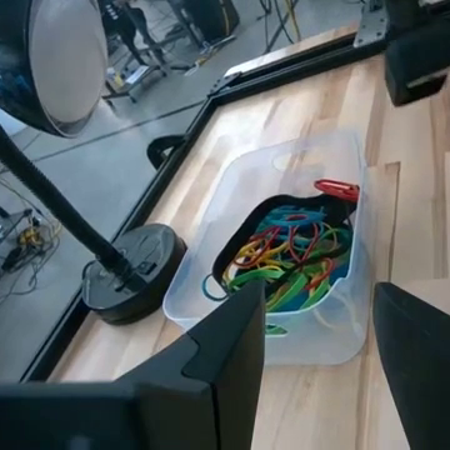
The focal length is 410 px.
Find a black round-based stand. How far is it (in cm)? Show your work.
Location: (150, 245)
Edges: (98, 313), (175, 235)
Span in the image = √((175 - 98)² + (313 - 235)²) = 110 px
True span ≈ 11.5 cm
Depth = focal length · true span / span in the image = 410 · 11.5 / 110 = 42.9 cm
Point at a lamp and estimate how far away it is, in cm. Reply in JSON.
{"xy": [18, 48], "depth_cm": 26.0}
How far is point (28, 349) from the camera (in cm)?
206.0
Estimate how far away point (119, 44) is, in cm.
441.9
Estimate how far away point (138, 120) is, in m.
3.84
